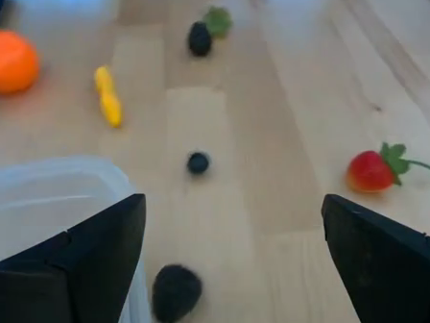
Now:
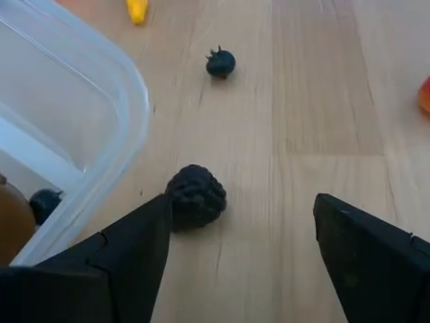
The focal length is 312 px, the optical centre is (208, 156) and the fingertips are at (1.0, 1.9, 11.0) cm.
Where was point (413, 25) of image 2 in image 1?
[331, 117]
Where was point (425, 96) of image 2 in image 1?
[351, 178]
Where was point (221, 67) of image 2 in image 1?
[201, 167]
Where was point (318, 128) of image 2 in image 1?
[282, 209]
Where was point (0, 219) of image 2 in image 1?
out of view
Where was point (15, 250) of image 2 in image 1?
out of view
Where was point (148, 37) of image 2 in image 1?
[126, 137]
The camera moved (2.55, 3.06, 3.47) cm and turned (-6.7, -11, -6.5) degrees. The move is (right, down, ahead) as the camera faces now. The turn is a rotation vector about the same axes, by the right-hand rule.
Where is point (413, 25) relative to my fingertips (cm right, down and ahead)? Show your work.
In image 1: (331, 117)
Lens distortion: small
With the camera's turn undone = (331, 117) rotated by (6.7, 11, 6.5) degrees = (417, 93)
Shift in y = 93 - 25 = 68 px
Pixels from centre = 93 - 156 = -63 px
Depth = (focal length * move down - pixels from centre * move ahead) / shift = (312 * 3.06 - (-63) * 3.47) / 68 = (954.72 - (-218.61)) / 68 = 1173.33 / 68 = 17.3 cm
Right of the camera ~ 11.6 cm
Down from the camera ~ -7.3 cm
Offset = (right, down, depth) - fingertips = (11.6, -7.3, 17.3) - (1.0, 1.9, 11.0) = (10.6, -9.2, 6.3) cm
Is that point where the fingertips would close? no
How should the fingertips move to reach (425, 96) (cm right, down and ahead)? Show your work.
In image 1: (351, 178)
Lens distortion: small
With the camera's turn undone = (351, 178) rotated by (6.7, 11, 6.5) degrees = (429, 163)
Shift in y = 163 - 96 = 67 px
Pixels from centre = 163 - 156 = 7 px
Depth = (focal length * move down - pixels from centre * move ahead) / shift = (312 * 3.06 - 7 * 3.47) / 67 = (954.72 - 24.29) / 67 = 930.43 / 67 = 13.9 cm
Right of the camera = (x - centre x) * depth / focal length = (425 - 208) * 13.9 / 312 = 9.7 cm
Down from the camera = (y - centre y) * depth / focal length = (96 - 156) * 13.9 / 312 = -2.7 cm
Offset = (right, down, depth) - fingertips = (9.7, -2.7, 13.9) - (1.0, 1.9, 11.0) = (8.7, -4.6, 2.9) cm
Is that point where the fingertips would close? no
